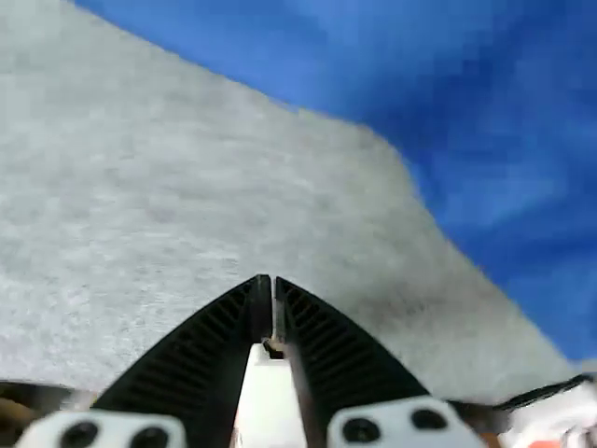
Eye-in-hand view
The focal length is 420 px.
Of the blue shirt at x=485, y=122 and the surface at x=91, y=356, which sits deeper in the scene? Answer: The surface at x=91, y=356, I'd say.
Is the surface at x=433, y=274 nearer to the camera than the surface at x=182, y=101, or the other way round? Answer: The surface at x=182, y=101 is in front.
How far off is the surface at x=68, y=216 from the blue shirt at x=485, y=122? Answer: Looks like 0.183 m.
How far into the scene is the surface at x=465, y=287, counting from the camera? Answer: I'd say 0.225 m.
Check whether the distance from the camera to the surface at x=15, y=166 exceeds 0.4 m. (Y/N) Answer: N
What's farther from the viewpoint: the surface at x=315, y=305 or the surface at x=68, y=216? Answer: The surface at x=68, y=216 lies farther out.
